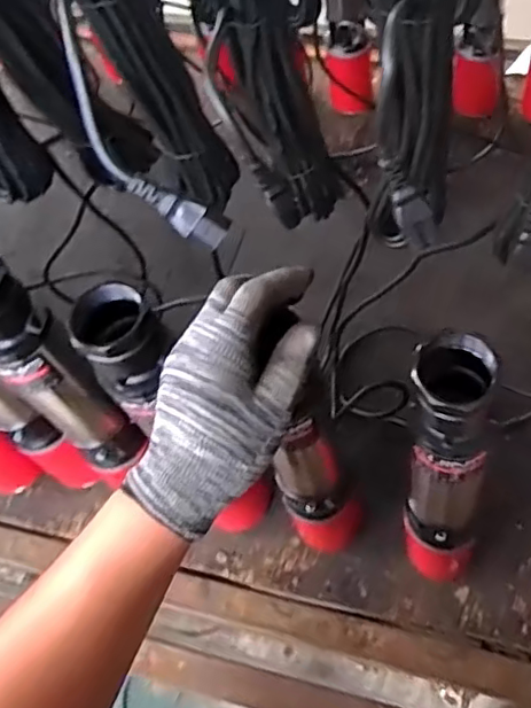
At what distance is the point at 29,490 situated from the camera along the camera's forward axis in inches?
35.81

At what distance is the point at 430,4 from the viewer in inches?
13.85

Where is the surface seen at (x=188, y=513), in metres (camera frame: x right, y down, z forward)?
(-0.041, 0.087, 0.410)

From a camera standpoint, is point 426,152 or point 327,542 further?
point 327,542

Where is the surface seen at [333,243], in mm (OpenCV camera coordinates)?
(114, -185, 1071)

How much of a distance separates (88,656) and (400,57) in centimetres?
41.1

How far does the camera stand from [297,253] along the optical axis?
1.072 meters

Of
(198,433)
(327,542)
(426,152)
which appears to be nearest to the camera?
(198,433)

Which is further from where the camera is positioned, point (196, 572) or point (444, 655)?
point (196, 572)

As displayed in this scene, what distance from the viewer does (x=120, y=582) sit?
430mm

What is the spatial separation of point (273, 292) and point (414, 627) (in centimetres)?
49.9

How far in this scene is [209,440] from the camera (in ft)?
1.334

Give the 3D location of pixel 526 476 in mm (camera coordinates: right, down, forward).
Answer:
(320, 145, 804)

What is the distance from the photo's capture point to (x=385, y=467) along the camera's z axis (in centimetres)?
82.6

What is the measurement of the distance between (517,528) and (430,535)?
0.198 meters

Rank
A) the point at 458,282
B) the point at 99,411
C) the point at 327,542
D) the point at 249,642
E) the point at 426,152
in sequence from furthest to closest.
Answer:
the point at 249,642 → the point at 458,282 → the point at 327,542 → the point at 99,411 → the point at 426,152

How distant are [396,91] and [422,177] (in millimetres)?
89

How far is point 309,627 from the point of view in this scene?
77.7cm

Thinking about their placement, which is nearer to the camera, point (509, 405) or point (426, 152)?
point (426, 152)

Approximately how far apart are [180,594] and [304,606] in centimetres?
14.4

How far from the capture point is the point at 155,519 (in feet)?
1.348

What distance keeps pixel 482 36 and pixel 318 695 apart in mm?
878

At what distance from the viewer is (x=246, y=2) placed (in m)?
0.395
